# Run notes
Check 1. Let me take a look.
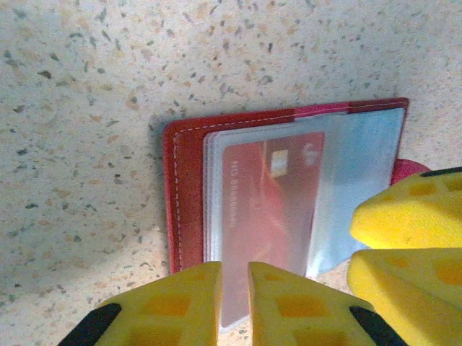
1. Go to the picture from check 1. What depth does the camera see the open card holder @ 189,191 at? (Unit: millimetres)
99
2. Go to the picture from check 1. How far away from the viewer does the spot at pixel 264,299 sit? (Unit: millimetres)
65
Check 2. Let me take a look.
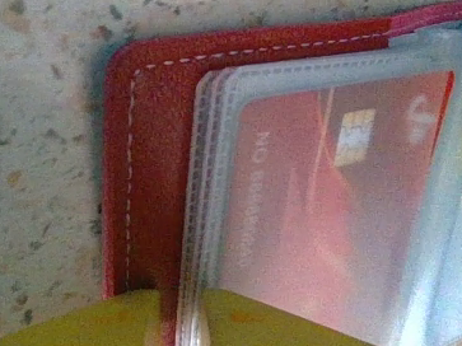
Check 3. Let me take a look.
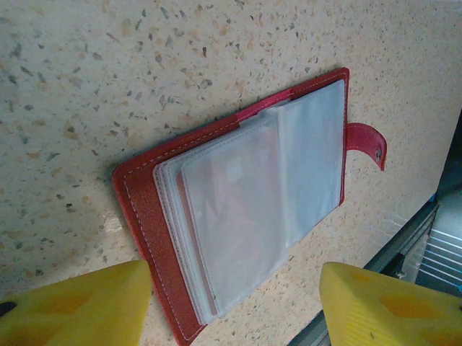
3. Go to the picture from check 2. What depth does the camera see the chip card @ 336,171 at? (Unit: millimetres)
102
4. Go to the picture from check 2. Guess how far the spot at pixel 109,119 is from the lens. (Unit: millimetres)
70
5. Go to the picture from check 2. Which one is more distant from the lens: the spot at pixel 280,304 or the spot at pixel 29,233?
spot at pixel 280,304
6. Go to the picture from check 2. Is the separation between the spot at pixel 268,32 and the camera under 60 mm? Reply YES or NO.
NO
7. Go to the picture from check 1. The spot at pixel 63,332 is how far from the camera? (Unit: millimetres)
96
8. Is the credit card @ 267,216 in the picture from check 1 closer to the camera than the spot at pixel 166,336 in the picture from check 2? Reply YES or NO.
NO
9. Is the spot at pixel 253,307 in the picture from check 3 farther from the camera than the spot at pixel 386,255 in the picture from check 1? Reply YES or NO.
YES
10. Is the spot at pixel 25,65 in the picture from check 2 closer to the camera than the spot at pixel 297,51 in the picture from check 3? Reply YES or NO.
YES
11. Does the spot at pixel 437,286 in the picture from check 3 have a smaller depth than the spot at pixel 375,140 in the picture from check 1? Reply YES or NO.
NO
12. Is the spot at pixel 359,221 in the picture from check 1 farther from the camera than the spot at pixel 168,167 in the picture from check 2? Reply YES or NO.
YES
